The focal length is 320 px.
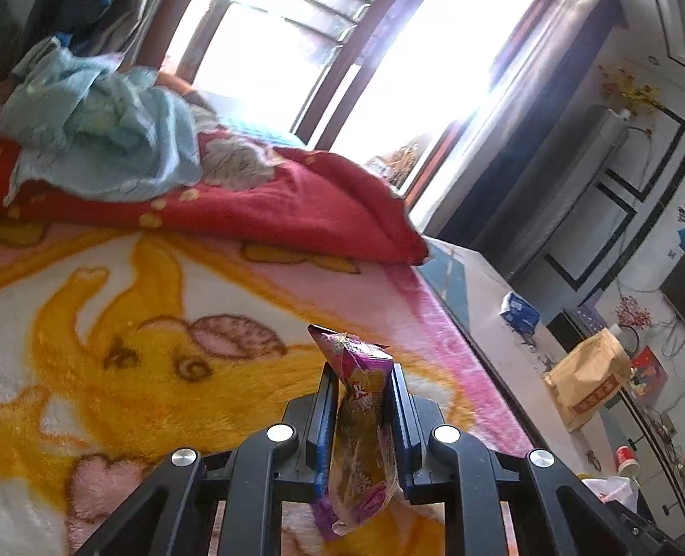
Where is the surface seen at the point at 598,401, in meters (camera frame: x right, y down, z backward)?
(0.659, 0.312, -0.571)

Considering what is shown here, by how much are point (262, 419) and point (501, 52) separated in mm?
2207

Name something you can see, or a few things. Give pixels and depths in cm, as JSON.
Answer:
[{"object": "purple snack wrapper", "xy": [360, 421], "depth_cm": 9.8}]

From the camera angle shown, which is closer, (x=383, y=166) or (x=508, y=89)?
(x=508, y=89)

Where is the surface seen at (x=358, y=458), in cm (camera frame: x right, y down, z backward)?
(0.5, 6.0, -9.4)

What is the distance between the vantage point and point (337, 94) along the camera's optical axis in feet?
4.551

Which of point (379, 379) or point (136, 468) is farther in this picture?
point (136, 468)

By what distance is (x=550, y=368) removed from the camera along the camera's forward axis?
2.819 feet

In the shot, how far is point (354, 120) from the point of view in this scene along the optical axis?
2.291 m

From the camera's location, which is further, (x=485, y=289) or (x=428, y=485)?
(x=485, y=289)

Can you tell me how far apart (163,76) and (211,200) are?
3.058 ft

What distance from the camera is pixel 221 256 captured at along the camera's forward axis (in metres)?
0.315

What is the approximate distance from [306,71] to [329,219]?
48.95 inches

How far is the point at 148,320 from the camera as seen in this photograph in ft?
0.701

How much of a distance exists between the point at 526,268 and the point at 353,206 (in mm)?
2159

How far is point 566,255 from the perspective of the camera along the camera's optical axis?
6.574ft

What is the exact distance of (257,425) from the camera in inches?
7.72

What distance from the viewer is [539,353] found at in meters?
0.904
